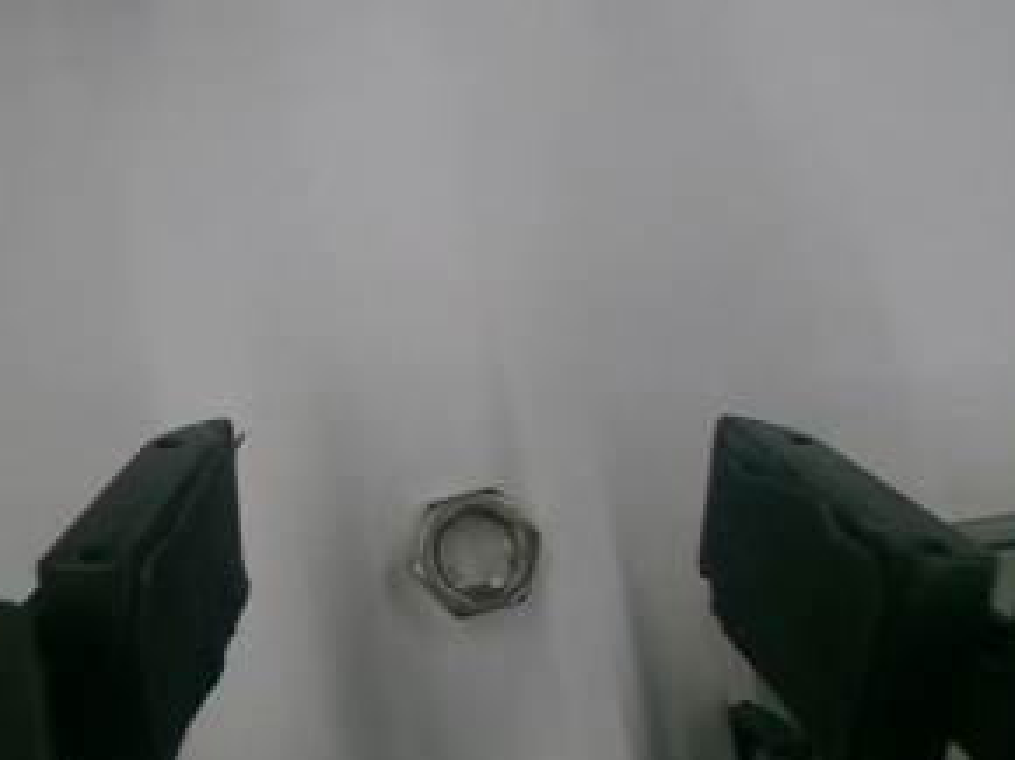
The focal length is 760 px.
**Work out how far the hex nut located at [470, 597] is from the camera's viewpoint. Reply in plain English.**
The camera is separated from the hex nut located at [470, 597] by 12.9 centimeters.

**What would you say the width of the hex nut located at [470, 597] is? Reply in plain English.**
The real width of the hex nut located at [470, 597] is roughly 2.1 centimeters.

